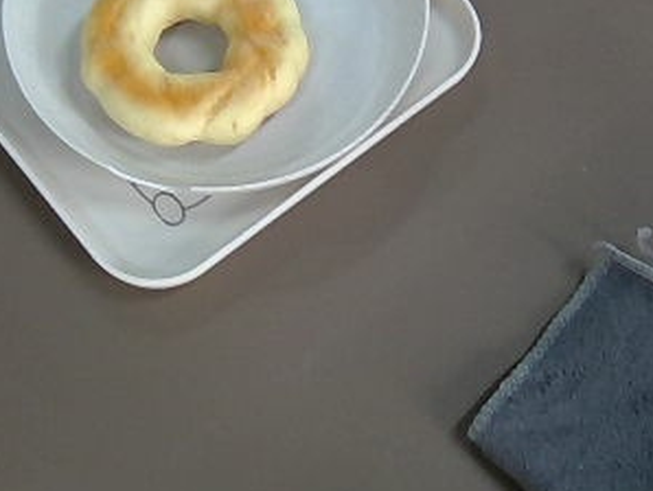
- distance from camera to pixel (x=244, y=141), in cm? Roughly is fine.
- about 47 cm
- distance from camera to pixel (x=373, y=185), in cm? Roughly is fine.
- about 47 cm
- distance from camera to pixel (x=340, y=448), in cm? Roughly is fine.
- about 43 cm
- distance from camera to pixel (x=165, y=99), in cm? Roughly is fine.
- about 45 cm
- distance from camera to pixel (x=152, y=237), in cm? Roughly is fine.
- about 46 cm
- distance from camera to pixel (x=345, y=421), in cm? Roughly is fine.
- about 43 cm
